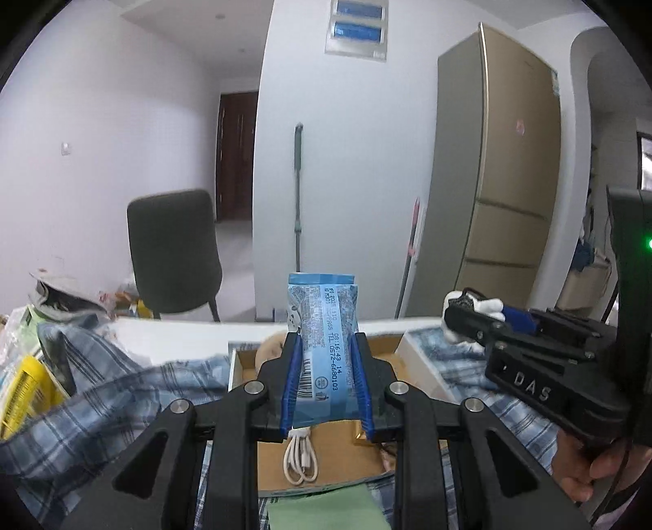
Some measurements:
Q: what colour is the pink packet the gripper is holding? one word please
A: blue
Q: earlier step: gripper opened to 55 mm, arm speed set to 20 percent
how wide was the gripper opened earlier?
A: it was opened to 55 mm.
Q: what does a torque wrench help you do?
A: it helps you tighten a bolt or nut to a specific torque.
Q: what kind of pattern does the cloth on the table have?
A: it has a plaid pattern of crossing lines.
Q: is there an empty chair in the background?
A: yes, there's an empty dark chair in front of the white wall.
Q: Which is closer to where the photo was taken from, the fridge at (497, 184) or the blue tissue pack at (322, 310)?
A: The blue tissue pack is closer to the camera.
